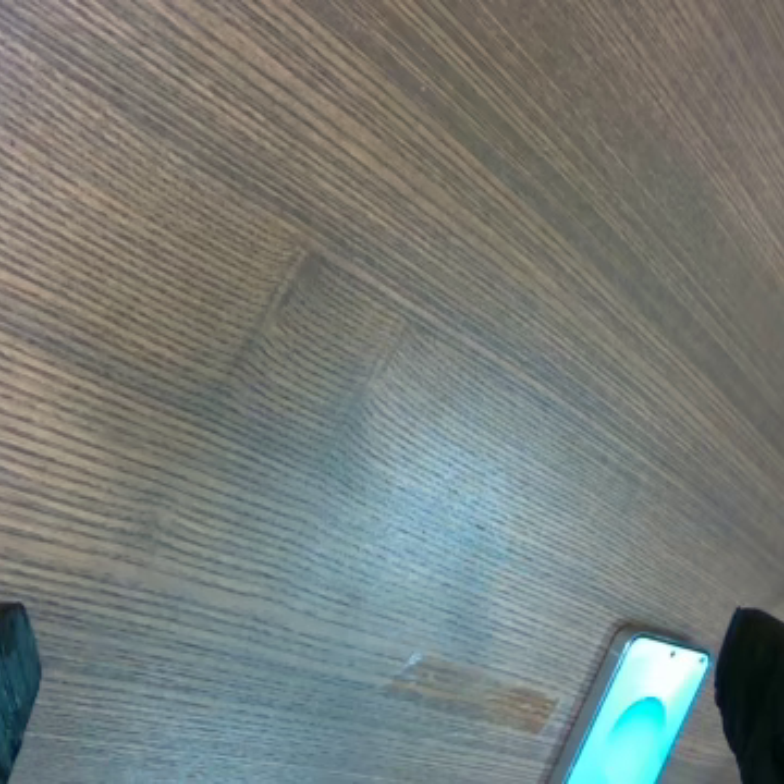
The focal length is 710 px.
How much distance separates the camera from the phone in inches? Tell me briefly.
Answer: Close to 11.7 inches.
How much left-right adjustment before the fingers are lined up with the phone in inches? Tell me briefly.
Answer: Estimate: 3.9 inches right.
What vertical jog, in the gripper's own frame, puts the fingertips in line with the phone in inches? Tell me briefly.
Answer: Roughly 7.5 inches down.
